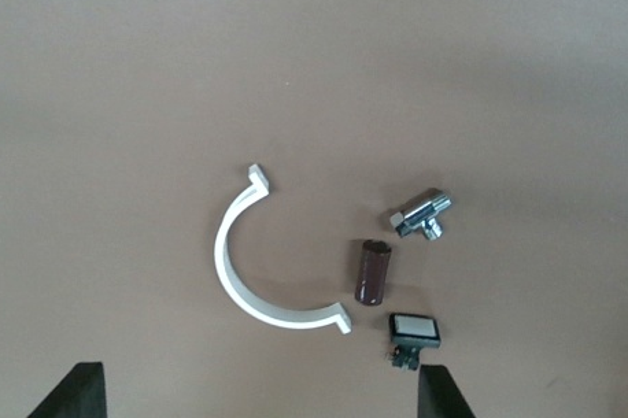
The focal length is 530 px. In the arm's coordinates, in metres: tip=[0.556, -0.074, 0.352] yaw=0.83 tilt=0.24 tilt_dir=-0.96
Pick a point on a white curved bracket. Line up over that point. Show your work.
White curved bracket: at (277, 317)
Spot straight below the gripper: (302, 139)
Error right in the image ~ -0.030 m
Error up in the image ~ -0.187 m
Image right, in the arm's axes = (cos(yaw), sin(yaw)) = (cos(0.83), sin(0.83)) = (0.675, 0.738)
Image up, in the arm's axes = (-sin(yaw), cos(yaw)) = (-0.738, 0.675)
Move = error right * image right + error up * image up = -0.030 * (0.675, 0.738) + (-0.187) * (-0.738, 0.675) = (0.118, -0.148) m
New position = tip + move = (0.556, -0.074) + (0.118, -0.148) = (0.674, -0.222) m
Length of the move = sqrt(0.118**2 + (-0.148)**2) = 0.189 m
Already lined up (within 0.02 m)? 0.189 >= 0.02, so no
